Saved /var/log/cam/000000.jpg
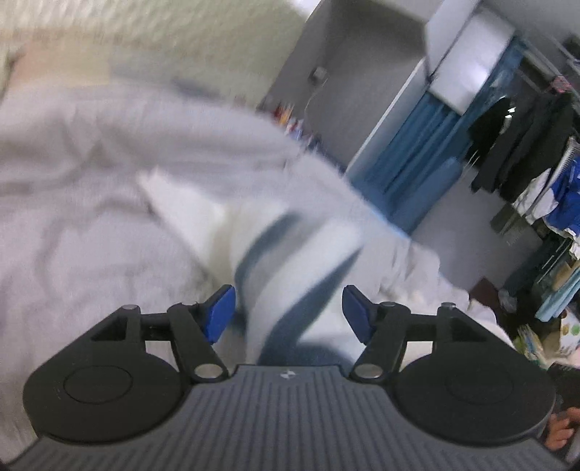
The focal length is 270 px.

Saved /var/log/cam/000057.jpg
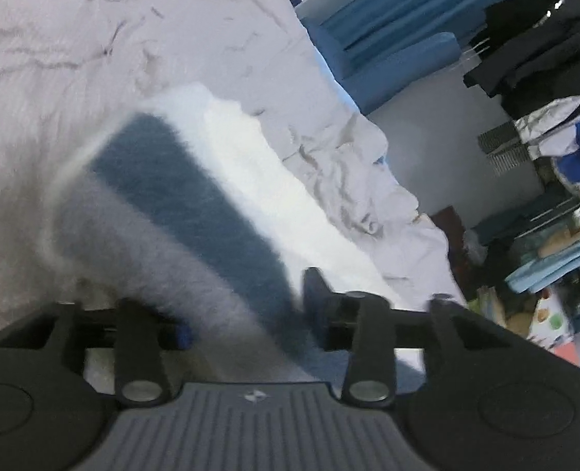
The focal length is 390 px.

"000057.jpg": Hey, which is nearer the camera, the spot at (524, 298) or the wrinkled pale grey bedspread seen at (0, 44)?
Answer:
wrinkled pale grey bedspread seen at (0, 44)
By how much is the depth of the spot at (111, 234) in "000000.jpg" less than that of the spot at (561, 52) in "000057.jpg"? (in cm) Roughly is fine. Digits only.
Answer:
83
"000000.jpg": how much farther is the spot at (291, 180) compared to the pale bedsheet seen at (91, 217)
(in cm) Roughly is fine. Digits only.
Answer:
43
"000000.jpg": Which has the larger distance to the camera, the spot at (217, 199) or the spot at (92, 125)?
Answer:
spot at (217, 199)
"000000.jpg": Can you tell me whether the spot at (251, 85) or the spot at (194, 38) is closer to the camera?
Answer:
spot at (194, 38)
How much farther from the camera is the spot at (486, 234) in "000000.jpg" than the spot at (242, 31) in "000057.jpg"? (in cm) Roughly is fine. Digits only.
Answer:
135
